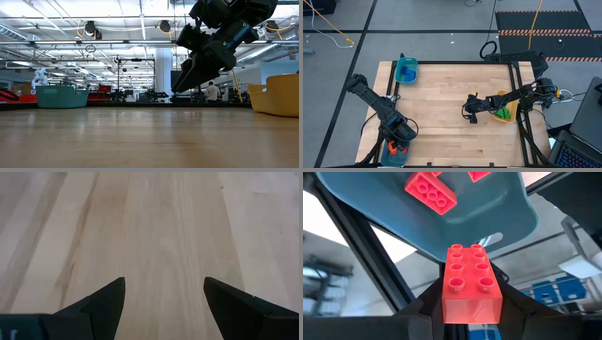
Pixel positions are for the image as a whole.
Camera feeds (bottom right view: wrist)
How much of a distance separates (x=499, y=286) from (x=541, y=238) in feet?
5.891

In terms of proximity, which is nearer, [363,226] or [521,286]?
[363,226]

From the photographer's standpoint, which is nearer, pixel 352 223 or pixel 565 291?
pixel 352 223

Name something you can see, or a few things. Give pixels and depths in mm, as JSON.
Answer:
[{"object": "orange brick", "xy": [470, 284], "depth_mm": 89}, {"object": "teal bin", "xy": [457, 213], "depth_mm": 253}]

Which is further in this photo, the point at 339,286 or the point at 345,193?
the point at 339,286

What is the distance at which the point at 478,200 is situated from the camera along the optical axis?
238mm

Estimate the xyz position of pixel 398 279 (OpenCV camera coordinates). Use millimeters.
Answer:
(-69, 28, 188)

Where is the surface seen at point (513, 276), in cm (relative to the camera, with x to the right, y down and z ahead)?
(88.6, 28.5, 222.6)

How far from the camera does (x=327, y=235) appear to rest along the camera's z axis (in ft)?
0.955

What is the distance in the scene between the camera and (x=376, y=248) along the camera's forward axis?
6.96 inches

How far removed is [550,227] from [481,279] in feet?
5.540

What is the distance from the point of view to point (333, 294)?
55.72 inches

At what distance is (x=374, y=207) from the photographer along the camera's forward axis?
16.1 cm

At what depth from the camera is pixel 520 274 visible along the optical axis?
7.226 ft

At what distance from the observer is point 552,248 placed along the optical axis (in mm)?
1721

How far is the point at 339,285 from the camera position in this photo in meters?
1.460

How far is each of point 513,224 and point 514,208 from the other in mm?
22

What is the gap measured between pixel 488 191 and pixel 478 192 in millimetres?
15
